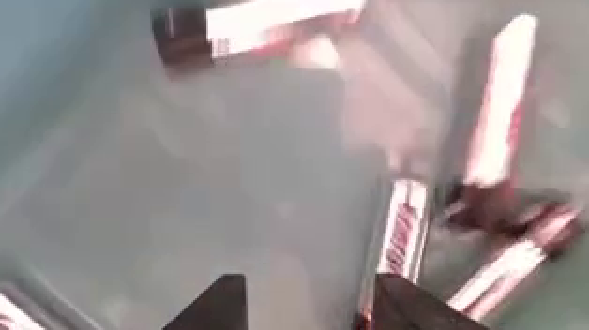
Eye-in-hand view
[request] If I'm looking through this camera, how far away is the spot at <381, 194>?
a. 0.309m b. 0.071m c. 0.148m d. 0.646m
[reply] c.
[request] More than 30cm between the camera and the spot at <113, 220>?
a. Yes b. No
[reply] b.
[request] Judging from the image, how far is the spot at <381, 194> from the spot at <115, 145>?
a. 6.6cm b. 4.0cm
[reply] a.
